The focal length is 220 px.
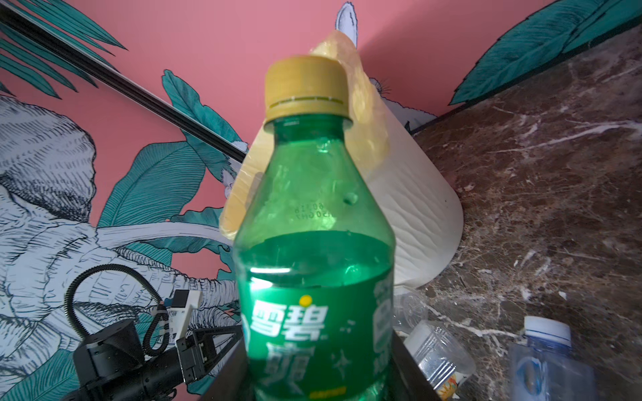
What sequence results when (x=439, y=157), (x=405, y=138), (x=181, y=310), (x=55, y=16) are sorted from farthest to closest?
(x=55, y=16), (x=439, y=157), (x=181, y=310), (x=405, y=138)

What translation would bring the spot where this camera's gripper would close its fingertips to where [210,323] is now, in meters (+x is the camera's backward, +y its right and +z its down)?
(-0.623, -0.342, 0.300)

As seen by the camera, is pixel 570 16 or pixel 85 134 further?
pixel 85 134

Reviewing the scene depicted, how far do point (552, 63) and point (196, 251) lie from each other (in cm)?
92.3

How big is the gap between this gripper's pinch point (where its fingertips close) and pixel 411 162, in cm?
23.1

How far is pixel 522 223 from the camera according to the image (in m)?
0.30

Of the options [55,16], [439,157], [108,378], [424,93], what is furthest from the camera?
[55,16]

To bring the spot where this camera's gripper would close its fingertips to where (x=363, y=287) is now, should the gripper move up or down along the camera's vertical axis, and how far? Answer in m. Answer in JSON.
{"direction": "up", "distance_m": 0.030}

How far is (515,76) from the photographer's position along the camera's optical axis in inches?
16.13

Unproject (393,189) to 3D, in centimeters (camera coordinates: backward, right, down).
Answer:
(-25.1, 8.4, -1.7)

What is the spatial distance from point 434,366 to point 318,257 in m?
0.28

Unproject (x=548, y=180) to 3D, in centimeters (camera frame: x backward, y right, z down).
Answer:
(-29.3, 30.2, -3.2)

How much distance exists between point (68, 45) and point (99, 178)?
36.0 centimetres

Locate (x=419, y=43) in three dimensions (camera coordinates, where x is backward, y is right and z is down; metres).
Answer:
(-0.407, 0.185, -0.275)

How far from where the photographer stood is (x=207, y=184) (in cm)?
79.0

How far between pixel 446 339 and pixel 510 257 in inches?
5.09

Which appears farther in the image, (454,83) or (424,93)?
(424,93)

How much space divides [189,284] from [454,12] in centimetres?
87.9

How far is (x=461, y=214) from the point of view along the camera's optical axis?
35.6 cm

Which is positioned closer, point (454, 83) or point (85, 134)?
point (454, 83)

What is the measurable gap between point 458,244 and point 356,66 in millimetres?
287

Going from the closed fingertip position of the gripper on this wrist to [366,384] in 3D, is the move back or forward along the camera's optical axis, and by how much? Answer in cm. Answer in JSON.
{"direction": "back", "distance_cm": 3.1}

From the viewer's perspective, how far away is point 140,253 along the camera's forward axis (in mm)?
649

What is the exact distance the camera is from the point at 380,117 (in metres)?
0.22

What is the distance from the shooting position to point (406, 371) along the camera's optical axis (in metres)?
0.07

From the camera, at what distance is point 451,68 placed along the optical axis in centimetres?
42.9

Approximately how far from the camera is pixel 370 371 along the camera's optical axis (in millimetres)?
65
